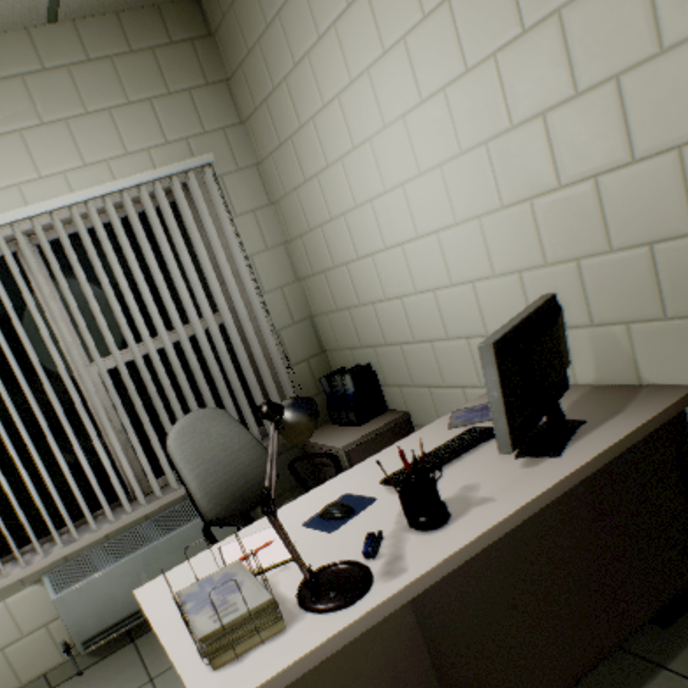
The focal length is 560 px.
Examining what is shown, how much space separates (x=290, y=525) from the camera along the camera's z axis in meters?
1.87

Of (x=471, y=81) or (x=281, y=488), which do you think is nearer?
(x=471, y=81)

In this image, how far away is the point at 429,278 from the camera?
2.81 m

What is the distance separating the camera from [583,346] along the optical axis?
2.27 metres

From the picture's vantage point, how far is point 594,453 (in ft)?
5.68

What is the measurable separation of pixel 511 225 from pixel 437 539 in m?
1.33

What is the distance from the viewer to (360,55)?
268cm

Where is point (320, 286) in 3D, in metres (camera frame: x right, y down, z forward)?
(-0.17, -0.33, 3.61)

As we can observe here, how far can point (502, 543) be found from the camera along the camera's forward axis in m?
1.65

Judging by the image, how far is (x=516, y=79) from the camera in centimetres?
215

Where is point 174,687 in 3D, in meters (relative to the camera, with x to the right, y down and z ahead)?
(-0.84, 1.70, 2.49)

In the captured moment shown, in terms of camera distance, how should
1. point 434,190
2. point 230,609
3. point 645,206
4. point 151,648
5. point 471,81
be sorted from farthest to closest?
point 151,648, point 434,190, point 471,81, point 645,206, point 230,609

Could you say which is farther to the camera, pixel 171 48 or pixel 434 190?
pixel 171 48

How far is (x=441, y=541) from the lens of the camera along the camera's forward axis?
58.8 inches

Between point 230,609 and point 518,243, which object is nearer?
point 230,609

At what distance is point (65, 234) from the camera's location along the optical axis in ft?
9.41

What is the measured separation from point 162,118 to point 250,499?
2.24 meters

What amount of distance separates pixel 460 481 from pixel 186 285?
2344mm

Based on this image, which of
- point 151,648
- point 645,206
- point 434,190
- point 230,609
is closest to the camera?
point 230,609

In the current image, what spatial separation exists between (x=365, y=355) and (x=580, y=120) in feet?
5.74

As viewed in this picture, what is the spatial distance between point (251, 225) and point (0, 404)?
1836 millimetres

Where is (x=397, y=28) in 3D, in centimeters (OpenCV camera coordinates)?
(18, -121, 247)

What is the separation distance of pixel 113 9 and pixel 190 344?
1.83m
